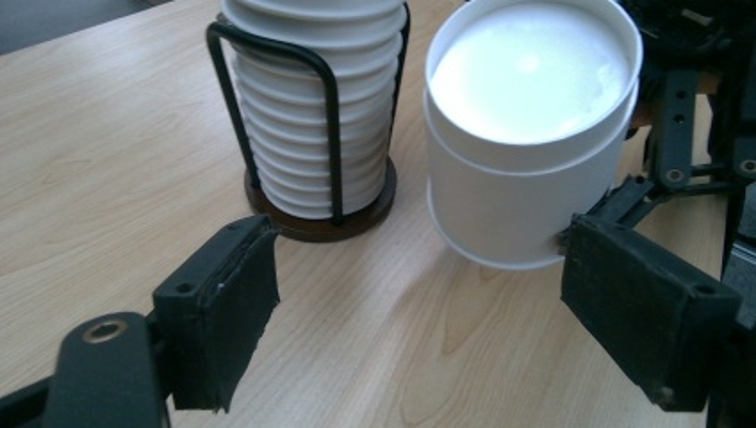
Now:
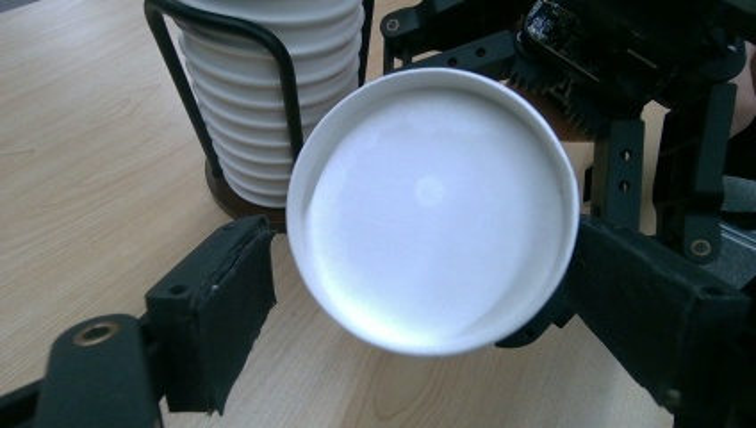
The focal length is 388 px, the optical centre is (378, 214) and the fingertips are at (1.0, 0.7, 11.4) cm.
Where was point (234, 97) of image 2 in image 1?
[279, 113]
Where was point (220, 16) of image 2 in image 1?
[273, 41]
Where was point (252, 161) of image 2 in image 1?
[290, 173]
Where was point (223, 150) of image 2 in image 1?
[264, 163]
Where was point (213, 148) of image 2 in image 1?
[253, 161]
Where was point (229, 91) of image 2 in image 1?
[274, 108]
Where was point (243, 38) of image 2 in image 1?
[293, 60]
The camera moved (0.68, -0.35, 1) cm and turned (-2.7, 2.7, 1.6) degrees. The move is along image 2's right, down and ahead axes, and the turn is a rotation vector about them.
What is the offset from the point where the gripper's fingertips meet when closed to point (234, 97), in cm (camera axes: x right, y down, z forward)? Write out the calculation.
Same point in image 1: (279, 113)
Lens distortion: small
Corrected for the turn = (279, 113) rotated by (2.7, -2.7, -1.6) degrees = (255, 95)
Parallax in x = 255 - 234 = 21 px
Pixels from centre = 255 - 378 = -123 px
Depth = (focal length × move right - pixels from centre × move ahead) / parallax = (388 × 0.68 - (-123) × 1) / 21 = (263.84 - (-123)) / 21 = 386.84 / 21 = 18.4 cm
Right of the camera = (x - centre x) × depth / focal length = (234 - 378) × 18.4 / 388 = -6.8 cm
Down from the camera = (y - centre y) × depth / focal length = (97 - 214) × 18.4 / 388 = -5.5 cm
Offset = (right, down, depth) - fingertips = (-6.8, -5.5, 18.4) - (1.0, 0.7, 11.4) = (-7.8, -6.2, 7.0) cm
Would the fingertips close on that exact spot? no
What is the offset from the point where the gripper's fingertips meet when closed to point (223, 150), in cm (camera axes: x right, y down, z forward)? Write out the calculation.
Same point in image 1: (264, 163)
Lens distortion: small
Corrected for the turn = (264, 163) rotated by (2.7, -2.7, -1.6) degrees = (241, 147)
Parallax in x = 241 - 223 = 18 px
Pixels from centre = 241 - 378 = -137 px
Depth = (focal length × move right - pixels from centre × move ahead) / parallax = (388 × 0.68 - (-137) × 1) / 18 = (263.84 - (-137)) / 18 = 400.84 / 18 = 22.3 cm
Right of the camera = (x - centre x) × depth / focal length = (223 - 378) × 22.3 / 388 = -8.9 cm
Down from the camera = (y - centre y) × depth / focal length = (150 - 214) × 22.3 / 388 = -3.7 cm
Offset = (right, down, depth) - fingertips = (-8.9, -3.7, 22.3) - (1.0, 0.7, 11.4) = (-9.9, -4.4, 10.9) cm
Would the fingertips close on that exact spot? no
